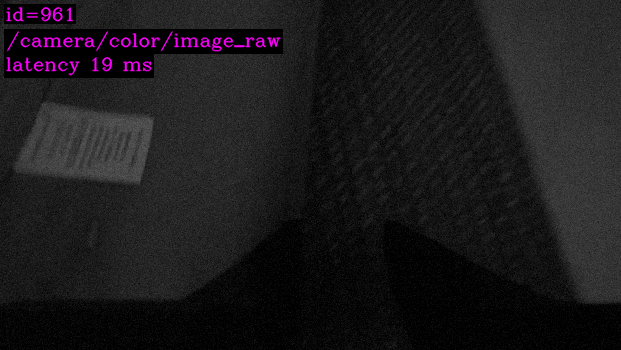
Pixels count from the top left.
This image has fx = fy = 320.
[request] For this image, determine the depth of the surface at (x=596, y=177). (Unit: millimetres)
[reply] approx. 120 mm
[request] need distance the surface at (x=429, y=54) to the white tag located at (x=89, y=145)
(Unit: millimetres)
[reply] approx. 145 mm
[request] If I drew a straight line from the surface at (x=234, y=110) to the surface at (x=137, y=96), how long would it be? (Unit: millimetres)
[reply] approx. 40 mm
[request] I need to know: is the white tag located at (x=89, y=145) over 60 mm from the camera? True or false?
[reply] true
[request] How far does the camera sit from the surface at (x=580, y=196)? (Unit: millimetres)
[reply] approx. 119 mm
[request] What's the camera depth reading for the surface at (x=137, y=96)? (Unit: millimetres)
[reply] approx. 130 mm
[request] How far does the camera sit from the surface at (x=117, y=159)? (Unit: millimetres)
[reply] approx. 123 mm
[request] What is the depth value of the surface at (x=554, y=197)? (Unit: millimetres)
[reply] approx. 119 mm
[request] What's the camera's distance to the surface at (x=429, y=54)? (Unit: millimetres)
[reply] approx. 134 mm
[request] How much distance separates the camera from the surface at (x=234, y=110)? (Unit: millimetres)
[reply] approx. 133 mm
